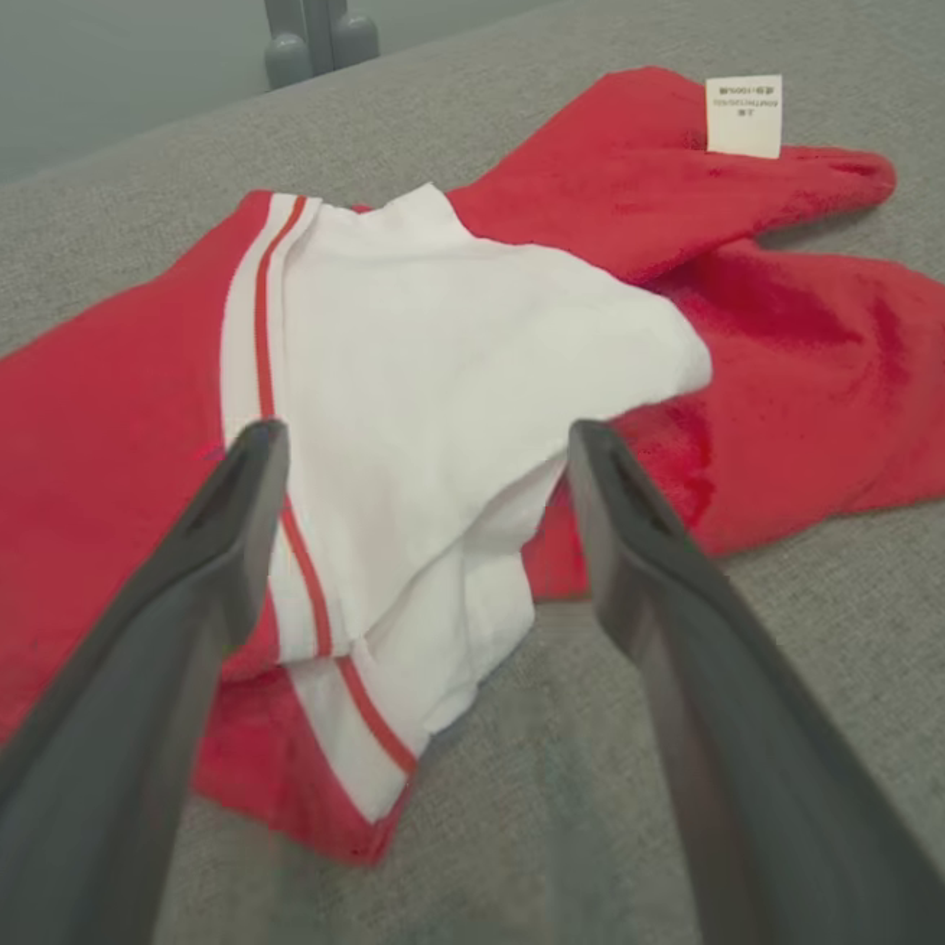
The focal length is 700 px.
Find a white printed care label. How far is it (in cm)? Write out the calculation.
Pixel: (743, 95)
Edge pixels: (707, 116), (781, 116)
Size in pixels = 781 - 707 = 74 px
Real size ~ 2.5 cm
Depth = focal length * real size / size in pixels = 700 * 2.5 / 74 = 23.6 cm
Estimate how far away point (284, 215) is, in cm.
22.8
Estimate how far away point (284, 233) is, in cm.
22.0
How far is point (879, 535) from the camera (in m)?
0.191
